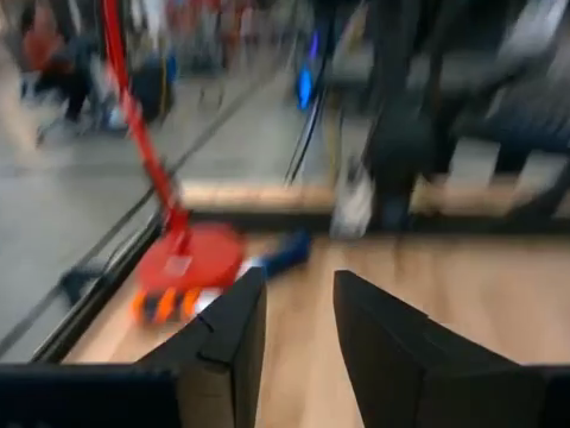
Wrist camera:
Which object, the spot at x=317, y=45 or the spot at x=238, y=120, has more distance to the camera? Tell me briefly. The spot at x=238, y=120 sits farther back.
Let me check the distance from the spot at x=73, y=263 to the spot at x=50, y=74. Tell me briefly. I'd say 2.43 metres.
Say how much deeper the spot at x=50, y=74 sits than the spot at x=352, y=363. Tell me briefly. Depth difference is 3.41 metres.
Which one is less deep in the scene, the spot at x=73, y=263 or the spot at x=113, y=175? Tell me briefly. Going with the spot at x=73, y=263.
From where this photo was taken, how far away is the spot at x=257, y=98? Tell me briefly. 4.63 metres from the camera.
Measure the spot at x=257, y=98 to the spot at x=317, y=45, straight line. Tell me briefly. Close to 3.77 metres.
